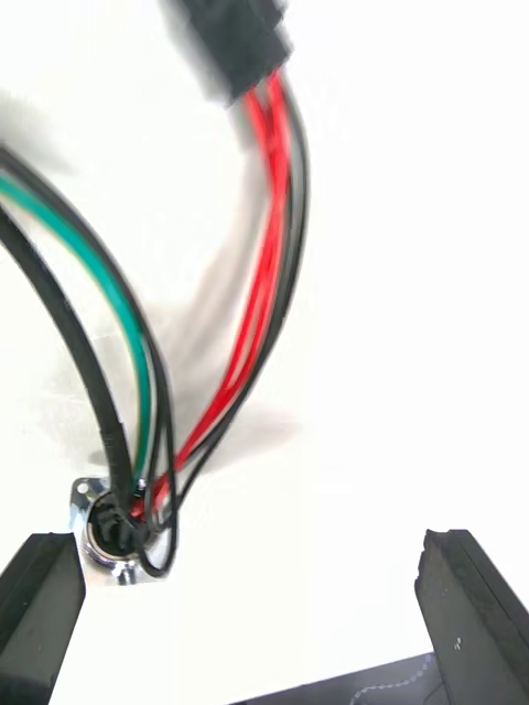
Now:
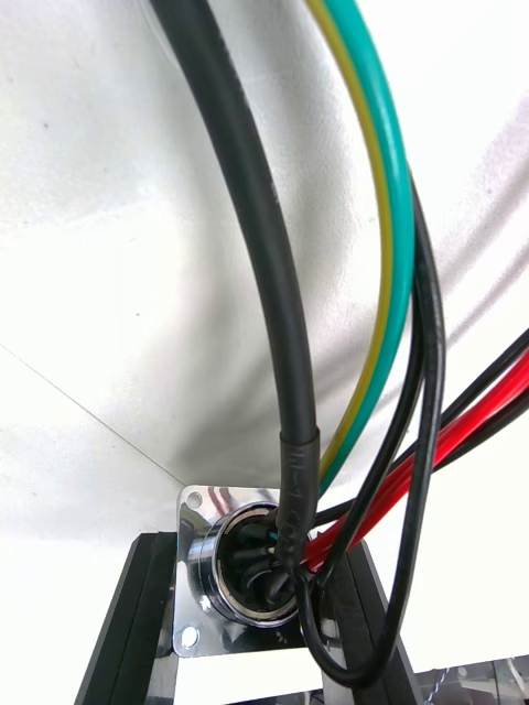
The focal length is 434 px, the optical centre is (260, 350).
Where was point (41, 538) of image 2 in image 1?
out of view
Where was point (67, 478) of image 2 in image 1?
out of view
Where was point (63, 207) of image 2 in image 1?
out of view
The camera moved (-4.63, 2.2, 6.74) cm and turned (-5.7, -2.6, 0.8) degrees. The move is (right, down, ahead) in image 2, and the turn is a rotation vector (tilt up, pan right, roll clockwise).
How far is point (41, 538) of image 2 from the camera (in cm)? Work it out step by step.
Match in image 1: out of view, so can't triangulate
Depth ≈ 11.6 cm
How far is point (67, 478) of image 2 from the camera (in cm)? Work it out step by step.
Match in image 1: out of view, so can't triangulate
Depth ≈ 10.1 cm
